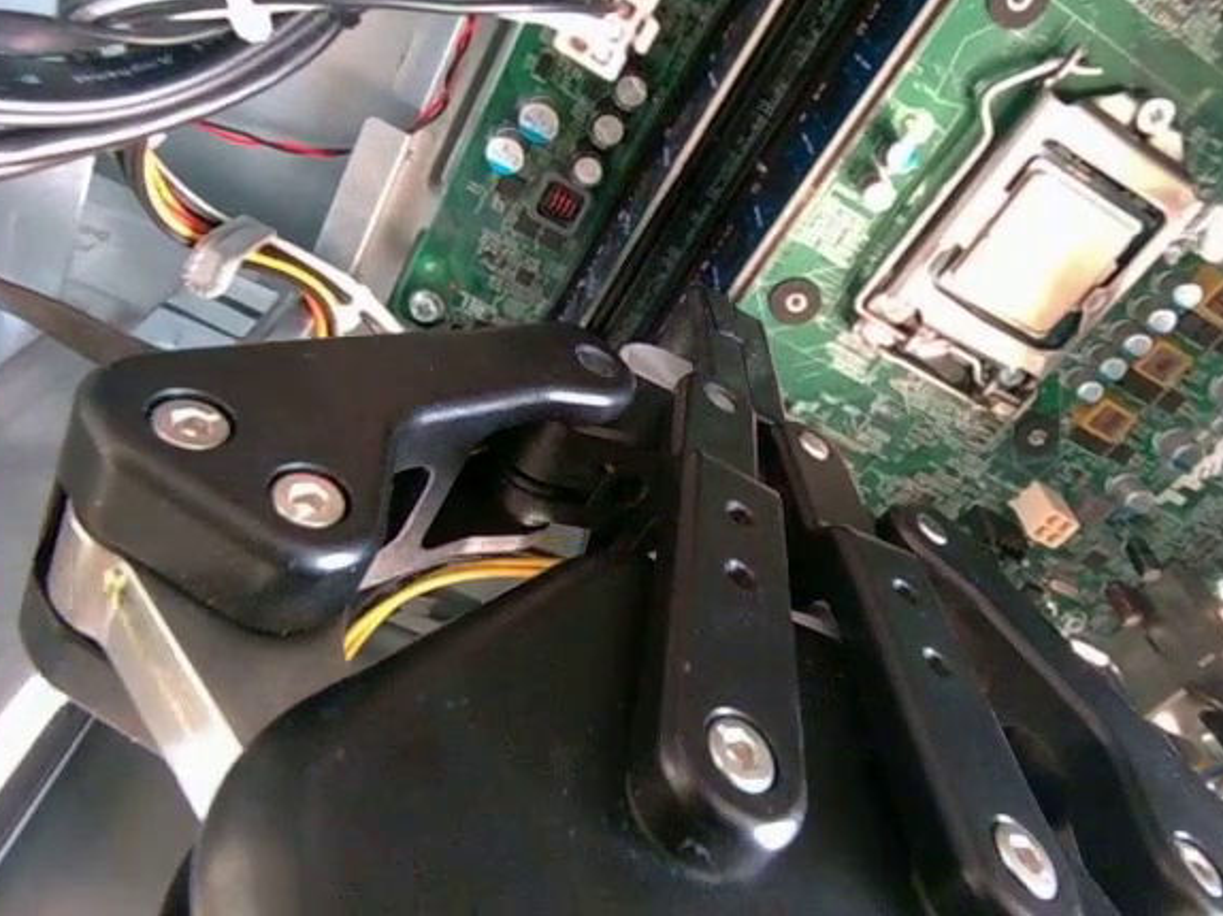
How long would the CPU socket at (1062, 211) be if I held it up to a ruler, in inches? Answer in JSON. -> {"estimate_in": 2.8}
